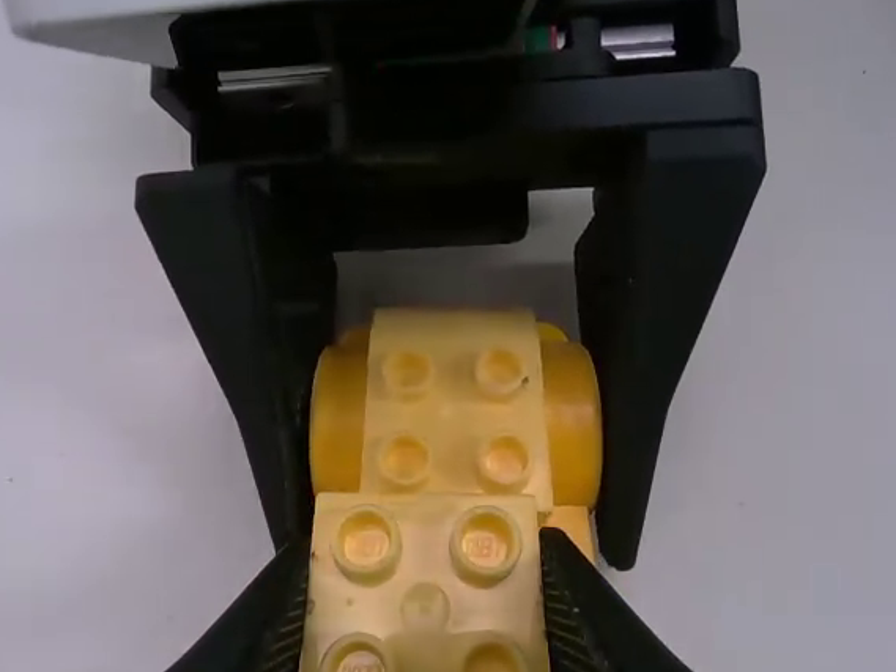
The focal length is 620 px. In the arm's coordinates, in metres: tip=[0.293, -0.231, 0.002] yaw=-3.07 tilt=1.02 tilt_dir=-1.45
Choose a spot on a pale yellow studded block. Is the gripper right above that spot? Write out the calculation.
Pale yellow studded block: pixel (422, 603)
Where the gripper would land: (426, 567)
Offset right in the image ≈ 0.000 m
Offset up in the image ≈ -0.007 m
Image right, in the arm's axes = (cos(yaw), sin(yaw)) = (cos(-3.07), sin(-3.07)) = (-0.997, -0.072)
Image up, in the arm's axes = (-sin(yaw), cos(yaw)) = (0.072, -0.997)
Move = offset right × image right + offset up × image up = 0.000 × (-0.997, -0.072) + (-0.007) × (0.072, -0.997) = (-0.001, 0.007) m
New position = tip + move = (0.293, -0.231) + (-0.001, 0.007) = (0.292, -0.224) m
Distance to move = √((-0.001)² + 0.007²) = 0.007 m
Lined up (within 0.02 m)? 0.007 < 0.02, so yes
